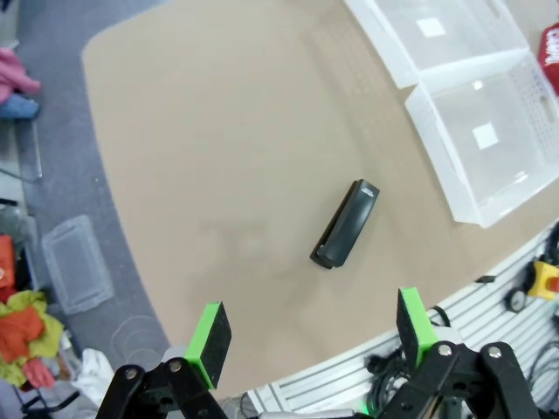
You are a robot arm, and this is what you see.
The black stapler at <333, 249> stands 50mm high.
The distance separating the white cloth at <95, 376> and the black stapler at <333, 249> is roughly 1361mm.
